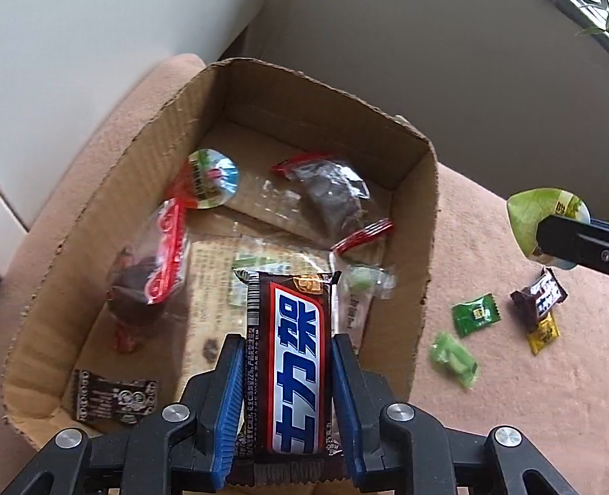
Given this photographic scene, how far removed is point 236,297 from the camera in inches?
6.99

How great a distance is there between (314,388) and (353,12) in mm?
684

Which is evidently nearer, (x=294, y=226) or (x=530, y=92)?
(x=294, y=226)

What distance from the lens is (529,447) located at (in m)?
0.059

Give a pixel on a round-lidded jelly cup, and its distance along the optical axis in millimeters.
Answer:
[210, 176], 215 millimeters

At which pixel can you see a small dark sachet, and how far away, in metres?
(113, 393), 0.158 metres

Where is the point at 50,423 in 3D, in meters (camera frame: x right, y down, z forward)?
(-0.126, 0.088, 0.131)

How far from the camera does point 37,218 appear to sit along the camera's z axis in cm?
20.0

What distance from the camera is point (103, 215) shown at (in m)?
0.163

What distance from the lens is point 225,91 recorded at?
0.248 metres

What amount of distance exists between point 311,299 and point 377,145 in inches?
6.94

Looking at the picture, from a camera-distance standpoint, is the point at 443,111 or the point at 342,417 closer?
the point at 342,417

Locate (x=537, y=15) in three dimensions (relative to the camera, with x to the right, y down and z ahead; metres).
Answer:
(0.428, -0.418, 0.447)

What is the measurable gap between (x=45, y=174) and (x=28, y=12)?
120 mm

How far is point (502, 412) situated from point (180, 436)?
0.863 feet

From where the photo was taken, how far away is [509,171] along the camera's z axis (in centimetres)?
80.1

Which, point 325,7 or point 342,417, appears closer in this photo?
point 342,417

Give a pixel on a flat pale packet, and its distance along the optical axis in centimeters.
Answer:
[219,284], 17.9 centimeters

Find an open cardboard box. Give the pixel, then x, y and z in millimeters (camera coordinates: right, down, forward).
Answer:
[418,238], at (70, -6, 213)

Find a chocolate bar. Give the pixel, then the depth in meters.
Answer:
[292,372], 0.103 meters

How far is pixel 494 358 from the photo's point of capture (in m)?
0.252

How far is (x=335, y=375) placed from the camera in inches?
3.90
